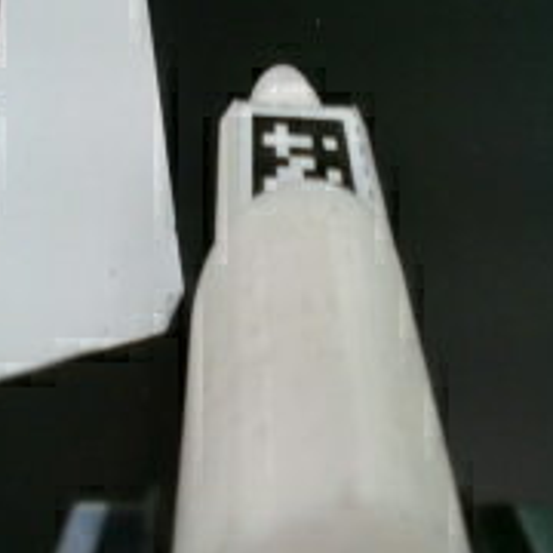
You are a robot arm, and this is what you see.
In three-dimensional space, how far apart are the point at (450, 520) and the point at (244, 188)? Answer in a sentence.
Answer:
The actual distance between the point at (450, 520) and the point at (244, 188) is close to 4.7 cm.
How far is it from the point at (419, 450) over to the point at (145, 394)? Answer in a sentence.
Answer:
The estimated distance from the point at (145, 394) to the point at (419, 450) is 7.1 cm.
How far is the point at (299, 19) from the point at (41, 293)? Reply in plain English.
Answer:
Straight-line distance, the point at (299, 19) to the point at (41, 293): 10.6 cm.
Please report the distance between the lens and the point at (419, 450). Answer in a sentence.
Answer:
The estimated depth of the point at (419, 450) from the camera is 6.2 cm.
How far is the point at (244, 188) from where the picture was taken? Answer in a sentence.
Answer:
From where the picture was taken, the point at (244, 188) is about 8.8 cm away.
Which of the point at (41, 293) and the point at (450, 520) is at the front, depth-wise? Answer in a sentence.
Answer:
When the point at (41, 293) and the point at (450, 520) are compared by distance to the camera, the closer is the point at (450, 520).
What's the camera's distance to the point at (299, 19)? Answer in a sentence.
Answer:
The distance between the lens and the point at (299, 19) is 18.1 cm.
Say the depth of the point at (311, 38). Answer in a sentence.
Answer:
Seen from the camera, the point at (311, 38) lies at a depth of 17.7 cm.
